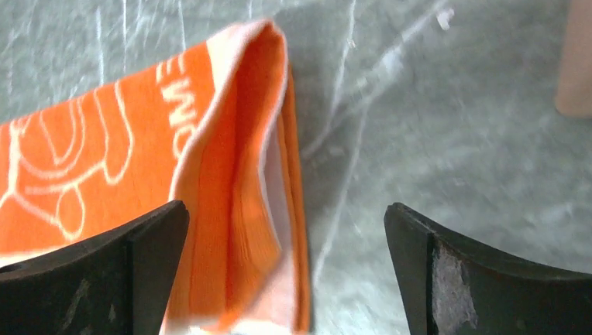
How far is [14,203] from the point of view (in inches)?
12.00

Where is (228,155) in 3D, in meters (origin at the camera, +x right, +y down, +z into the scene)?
(-0.037, -0.007, 0.182)

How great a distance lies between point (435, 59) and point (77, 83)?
33.1 cm

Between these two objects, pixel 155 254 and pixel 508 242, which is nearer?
pixel 155 254

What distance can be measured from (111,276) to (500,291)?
0.308ft

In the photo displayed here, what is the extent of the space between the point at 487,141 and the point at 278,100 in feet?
0.340

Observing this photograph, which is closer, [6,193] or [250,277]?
[250,277]

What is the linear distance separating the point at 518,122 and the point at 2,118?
53.5 centimetres

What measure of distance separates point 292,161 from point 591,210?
14.1 centimetres

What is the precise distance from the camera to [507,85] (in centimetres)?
15.1

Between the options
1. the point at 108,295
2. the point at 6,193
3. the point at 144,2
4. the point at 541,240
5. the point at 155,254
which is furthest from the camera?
the point at 6,193

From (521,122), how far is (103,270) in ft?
0.557

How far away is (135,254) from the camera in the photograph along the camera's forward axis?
0.104 metres

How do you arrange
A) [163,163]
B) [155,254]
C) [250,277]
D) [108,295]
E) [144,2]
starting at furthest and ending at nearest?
[144,2] > [163,163] > [250,277] > [155,254] > [108,295]

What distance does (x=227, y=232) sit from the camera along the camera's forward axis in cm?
18.5

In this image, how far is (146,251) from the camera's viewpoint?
111 mm

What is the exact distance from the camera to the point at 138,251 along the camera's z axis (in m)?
0.106

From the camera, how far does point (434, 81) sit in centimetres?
16.7

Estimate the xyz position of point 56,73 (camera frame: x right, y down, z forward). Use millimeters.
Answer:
(-251, -99, 351)

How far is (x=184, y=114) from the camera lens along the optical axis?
0.724ft

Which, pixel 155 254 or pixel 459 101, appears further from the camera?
pixel 459 101

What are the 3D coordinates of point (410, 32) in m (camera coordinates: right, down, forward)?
(0.059, -0.071, 0.174)

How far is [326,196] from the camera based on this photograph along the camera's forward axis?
195mm
